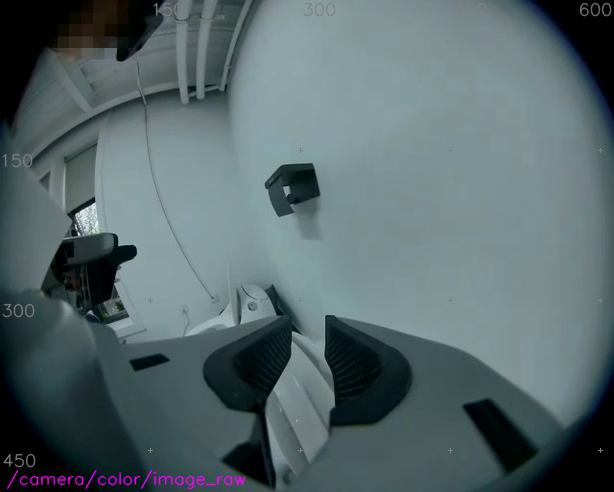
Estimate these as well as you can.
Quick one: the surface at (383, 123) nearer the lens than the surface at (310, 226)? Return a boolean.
True
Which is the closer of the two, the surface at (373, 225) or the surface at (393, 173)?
The surface at (393, 173).
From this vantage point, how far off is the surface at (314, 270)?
About 0.581 m.
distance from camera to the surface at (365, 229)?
About 0.324 m.
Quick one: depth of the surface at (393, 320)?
About 0.316 m.
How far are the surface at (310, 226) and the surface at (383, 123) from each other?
About 0.375 m.
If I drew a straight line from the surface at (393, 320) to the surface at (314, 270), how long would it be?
About 0.341 m.
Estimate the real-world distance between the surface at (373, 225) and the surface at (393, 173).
About 0.116 m.
